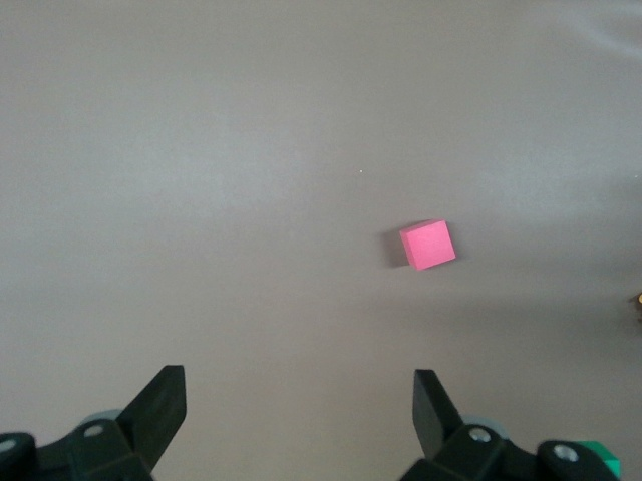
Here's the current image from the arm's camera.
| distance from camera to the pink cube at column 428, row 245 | 57.4 centimeters |
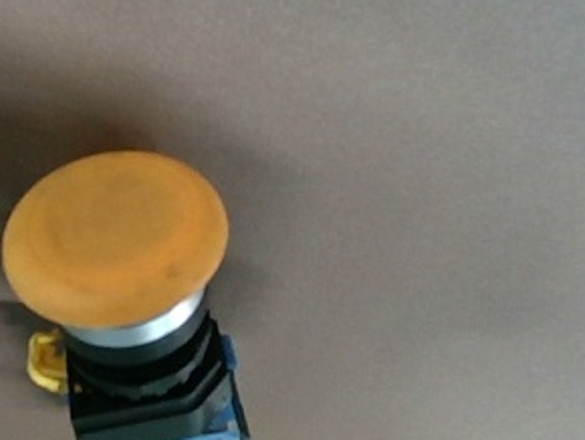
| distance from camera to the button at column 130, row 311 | 12.5 centimeters |
